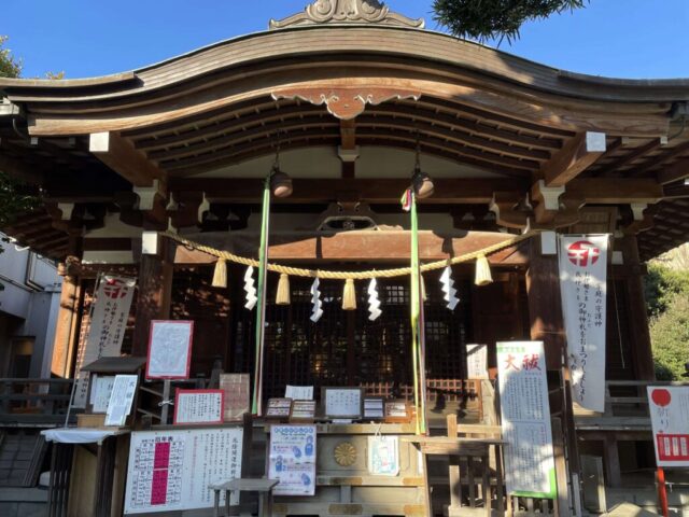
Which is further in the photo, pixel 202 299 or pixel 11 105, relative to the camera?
pixel 202 299

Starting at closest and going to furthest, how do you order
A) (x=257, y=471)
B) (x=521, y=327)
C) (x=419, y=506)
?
(x=419, y=506) < (x=257, y=471) < (x=521, y=327)

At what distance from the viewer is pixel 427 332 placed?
9344 mm

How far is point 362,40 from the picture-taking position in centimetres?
594

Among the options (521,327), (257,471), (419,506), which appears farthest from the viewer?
(521,327)

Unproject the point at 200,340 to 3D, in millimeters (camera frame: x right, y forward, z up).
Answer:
(-2562, 9109, -1468)

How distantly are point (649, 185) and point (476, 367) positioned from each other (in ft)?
12.4

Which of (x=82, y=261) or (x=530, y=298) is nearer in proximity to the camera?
(x=530, y=298)

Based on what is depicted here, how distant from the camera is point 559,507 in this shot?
5.41 m

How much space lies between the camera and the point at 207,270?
30.8ft

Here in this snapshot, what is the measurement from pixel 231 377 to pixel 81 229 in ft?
14.7

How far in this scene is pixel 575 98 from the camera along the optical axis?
238 inches

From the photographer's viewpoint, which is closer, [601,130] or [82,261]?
[601,130]

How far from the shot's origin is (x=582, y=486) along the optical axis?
6.46 metres

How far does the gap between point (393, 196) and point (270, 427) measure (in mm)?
3739

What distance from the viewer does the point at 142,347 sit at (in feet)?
22.5

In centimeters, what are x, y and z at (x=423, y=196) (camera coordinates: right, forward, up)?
(107, 690, 84)

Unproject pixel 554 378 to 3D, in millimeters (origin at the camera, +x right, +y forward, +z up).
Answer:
(2515, 6105, -1434)

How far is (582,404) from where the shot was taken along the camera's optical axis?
23.0 feet

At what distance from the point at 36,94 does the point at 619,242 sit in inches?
384

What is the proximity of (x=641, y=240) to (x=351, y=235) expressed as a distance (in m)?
8.07

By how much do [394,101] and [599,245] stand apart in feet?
11.5

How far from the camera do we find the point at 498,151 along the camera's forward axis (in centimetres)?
696
